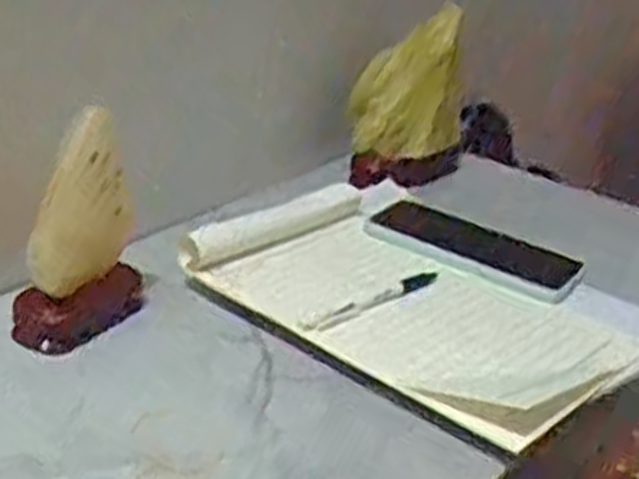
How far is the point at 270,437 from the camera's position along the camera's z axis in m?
0.57

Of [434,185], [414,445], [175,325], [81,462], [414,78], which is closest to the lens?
[81,462]

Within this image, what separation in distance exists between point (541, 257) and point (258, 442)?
14.24 inches

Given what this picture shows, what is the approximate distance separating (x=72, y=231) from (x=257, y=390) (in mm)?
152

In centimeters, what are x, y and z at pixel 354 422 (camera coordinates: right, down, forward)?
(2.0, 10.7, 59.4)

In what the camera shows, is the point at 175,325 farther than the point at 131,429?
Yes

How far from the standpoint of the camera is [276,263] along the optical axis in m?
0.74

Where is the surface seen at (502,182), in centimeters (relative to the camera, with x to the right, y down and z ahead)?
(18.2, -5.6, 103.2)

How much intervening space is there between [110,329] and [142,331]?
0.02 metres

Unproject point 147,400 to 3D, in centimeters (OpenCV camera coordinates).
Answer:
(-10.0, 9.4, 58.4)

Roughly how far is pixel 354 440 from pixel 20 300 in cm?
22.5

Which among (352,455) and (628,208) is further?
(628,208)

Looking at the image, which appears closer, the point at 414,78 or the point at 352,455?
the point at 352,455

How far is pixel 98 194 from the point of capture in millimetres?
627

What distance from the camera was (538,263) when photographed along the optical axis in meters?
0.83

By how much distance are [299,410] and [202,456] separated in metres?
0.08

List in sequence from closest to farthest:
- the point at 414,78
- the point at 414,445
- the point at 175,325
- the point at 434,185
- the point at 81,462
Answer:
the point at 81,462 → the point at 414,445 → the point at 175,325 → the point at 414,78 → the point at 434,185

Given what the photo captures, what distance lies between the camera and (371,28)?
33.67 inches

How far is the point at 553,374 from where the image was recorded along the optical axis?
670 mm

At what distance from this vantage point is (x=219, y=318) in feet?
2.24

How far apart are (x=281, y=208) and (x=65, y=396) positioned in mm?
288

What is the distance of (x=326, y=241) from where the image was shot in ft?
2.57

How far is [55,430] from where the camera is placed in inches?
21.67
